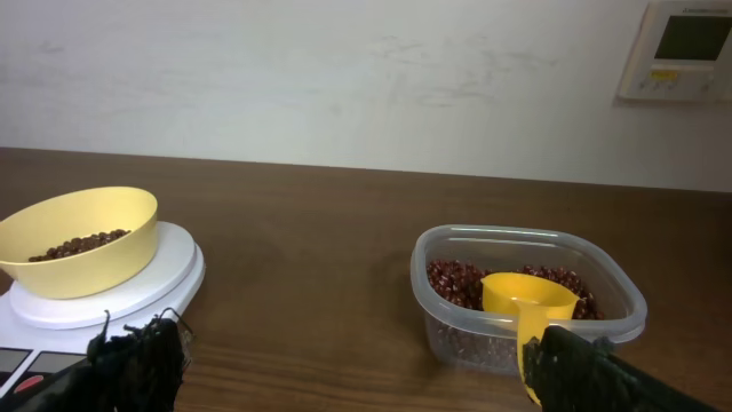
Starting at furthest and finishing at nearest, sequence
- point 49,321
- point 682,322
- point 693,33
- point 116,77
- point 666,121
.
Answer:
1. point 116,77
2. point 666,121
3. point 693,33
4. point 682,322
5. point 49,321

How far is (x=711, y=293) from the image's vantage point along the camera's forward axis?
0.377 metres

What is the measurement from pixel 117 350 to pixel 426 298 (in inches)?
8.20

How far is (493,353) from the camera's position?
266 mm

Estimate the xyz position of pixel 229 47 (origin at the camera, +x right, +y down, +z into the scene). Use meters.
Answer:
(-0.200, -0.237, 0.554)

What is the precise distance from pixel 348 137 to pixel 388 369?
0.399 metres

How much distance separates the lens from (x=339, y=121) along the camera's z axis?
594mm

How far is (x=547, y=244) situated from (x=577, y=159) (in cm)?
33.3

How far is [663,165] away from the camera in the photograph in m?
0.576

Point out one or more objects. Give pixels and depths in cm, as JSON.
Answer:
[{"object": "bowl", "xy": [79, 242], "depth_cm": 34.6}, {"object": "tub", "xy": [471, 341], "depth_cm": 26.3}]

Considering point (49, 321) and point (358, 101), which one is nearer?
point (49, 321)

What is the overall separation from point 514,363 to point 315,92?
0.460 meters

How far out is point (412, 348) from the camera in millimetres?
306

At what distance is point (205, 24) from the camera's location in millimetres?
541

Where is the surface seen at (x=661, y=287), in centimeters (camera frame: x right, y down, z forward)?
(31.0, 8.6, 38.1)

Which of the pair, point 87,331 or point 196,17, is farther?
point 196,17

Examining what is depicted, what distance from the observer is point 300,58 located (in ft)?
1.812

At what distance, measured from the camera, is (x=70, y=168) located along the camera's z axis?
596mm
